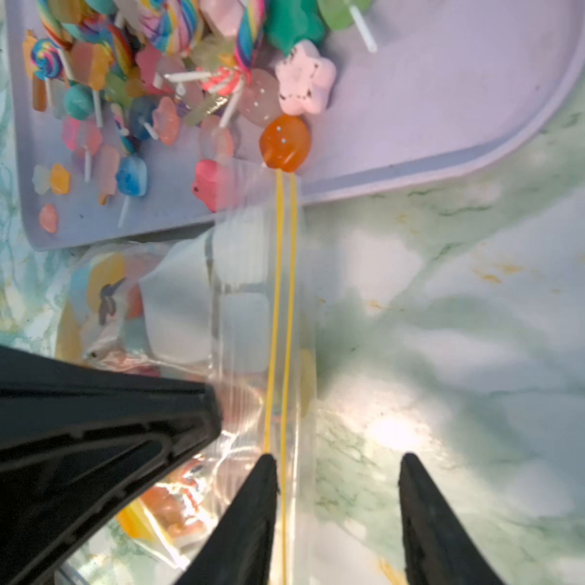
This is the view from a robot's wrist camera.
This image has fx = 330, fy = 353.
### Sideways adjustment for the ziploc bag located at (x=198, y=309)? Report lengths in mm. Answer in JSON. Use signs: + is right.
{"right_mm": -50}

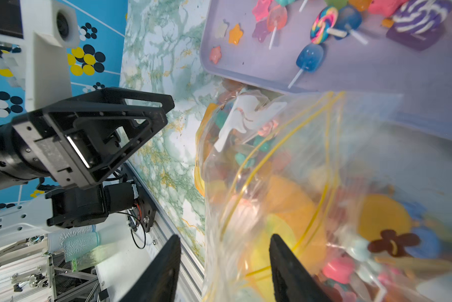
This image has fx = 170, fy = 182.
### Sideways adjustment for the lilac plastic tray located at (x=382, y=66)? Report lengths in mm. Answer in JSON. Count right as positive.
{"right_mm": 127}

